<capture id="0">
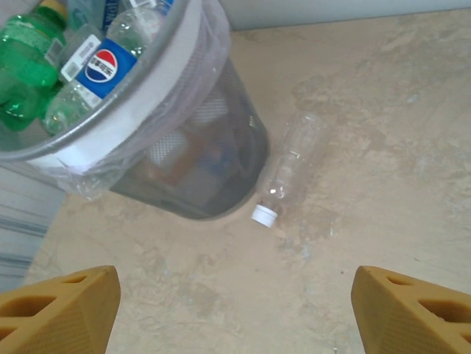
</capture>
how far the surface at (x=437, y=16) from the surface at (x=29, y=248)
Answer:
About 35.6in.
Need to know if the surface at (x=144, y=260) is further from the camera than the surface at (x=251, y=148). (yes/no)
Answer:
Yes.
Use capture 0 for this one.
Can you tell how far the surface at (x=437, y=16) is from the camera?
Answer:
About 16.9in.
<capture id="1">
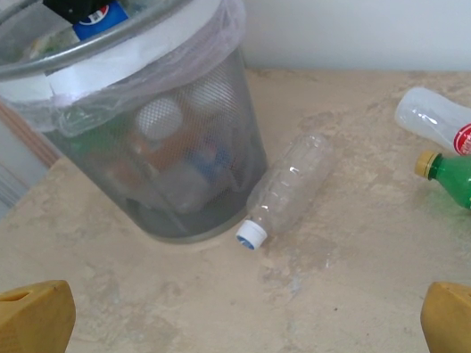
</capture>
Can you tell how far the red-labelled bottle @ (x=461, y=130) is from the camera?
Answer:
About 15.3in.
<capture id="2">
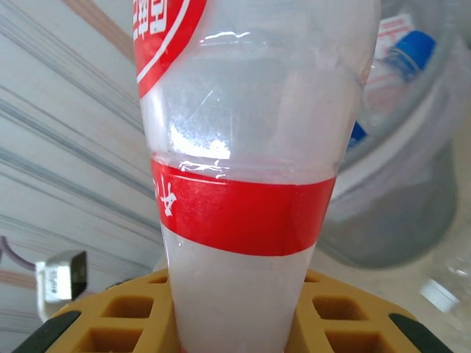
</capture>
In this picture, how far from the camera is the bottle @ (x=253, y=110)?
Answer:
About 2.1in.
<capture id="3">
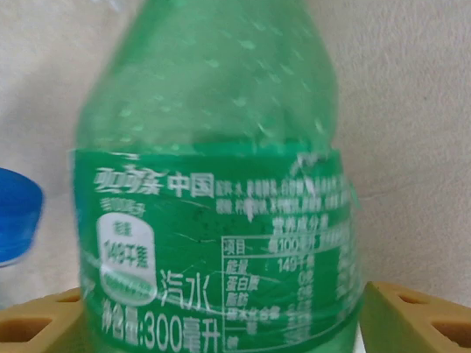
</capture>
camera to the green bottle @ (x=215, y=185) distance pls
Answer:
About 2.1in.
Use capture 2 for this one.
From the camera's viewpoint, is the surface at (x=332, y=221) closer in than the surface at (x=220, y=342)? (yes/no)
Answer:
No.
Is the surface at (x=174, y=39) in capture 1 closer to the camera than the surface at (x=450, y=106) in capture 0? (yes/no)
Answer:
Yes.
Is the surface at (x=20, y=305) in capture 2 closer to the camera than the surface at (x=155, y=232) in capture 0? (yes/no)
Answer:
No.
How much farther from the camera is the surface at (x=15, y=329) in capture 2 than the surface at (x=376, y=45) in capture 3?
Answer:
21.6in.
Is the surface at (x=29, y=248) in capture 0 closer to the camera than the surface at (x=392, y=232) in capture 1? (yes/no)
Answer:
No.
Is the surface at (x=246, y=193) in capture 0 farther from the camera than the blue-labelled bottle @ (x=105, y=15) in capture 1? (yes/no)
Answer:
Yes.
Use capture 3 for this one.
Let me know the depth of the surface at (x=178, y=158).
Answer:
About 2.1in.
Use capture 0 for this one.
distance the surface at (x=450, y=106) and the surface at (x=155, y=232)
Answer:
About 18.5in.
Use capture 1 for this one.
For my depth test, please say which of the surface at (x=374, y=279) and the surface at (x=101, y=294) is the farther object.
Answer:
The surface at (x=101, y=294).
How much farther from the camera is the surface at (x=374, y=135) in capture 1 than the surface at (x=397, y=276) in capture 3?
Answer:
15.2in.
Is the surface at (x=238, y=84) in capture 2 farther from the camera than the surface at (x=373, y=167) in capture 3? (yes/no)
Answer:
No.
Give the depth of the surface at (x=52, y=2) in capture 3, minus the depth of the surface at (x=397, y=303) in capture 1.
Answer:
-8.4in.
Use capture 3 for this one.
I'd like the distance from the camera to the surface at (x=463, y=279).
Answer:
About 3.7in.
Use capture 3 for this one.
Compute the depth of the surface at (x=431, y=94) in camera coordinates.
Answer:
About 3.6in.
